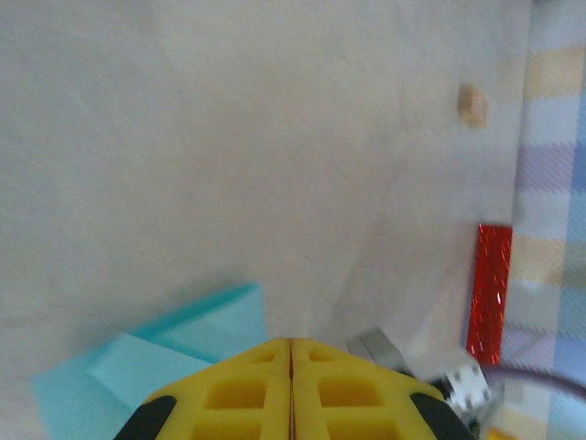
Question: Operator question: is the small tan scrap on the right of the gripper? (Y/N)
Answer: Y

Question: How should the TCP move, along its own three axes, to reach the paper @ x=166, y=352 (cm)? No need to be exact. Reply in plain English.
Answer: You'd move 5 cm left, 4 cm down and 4 cm forward.

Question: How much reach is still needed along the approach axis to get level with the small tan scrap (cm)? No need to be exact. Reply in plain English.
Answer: That'd be 34 cm.

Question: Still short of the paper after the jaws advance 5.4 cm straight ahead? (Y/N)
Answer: N

